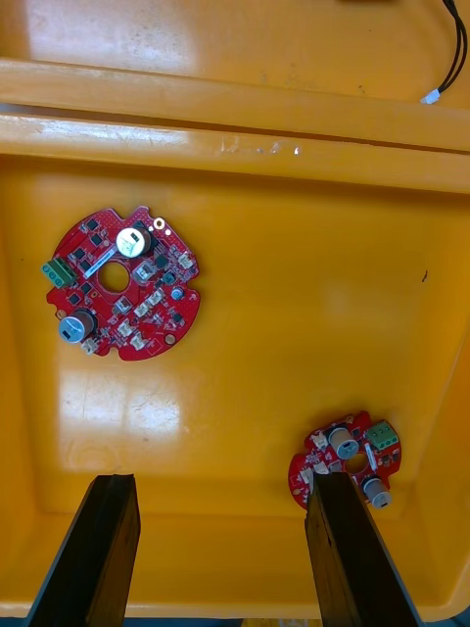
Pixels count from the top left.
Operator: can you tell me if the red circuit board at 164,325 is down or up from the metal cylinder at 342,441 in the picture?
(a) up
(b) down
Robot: (a)
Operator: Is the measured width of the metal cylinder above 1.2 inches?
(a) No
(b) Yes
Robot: (a)
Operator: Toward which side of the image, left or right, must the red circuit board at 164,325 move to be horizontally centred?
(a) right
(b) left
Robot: (a)
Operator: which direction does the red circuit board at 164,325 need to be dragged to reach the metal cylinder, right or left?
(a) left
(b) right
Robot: (b)
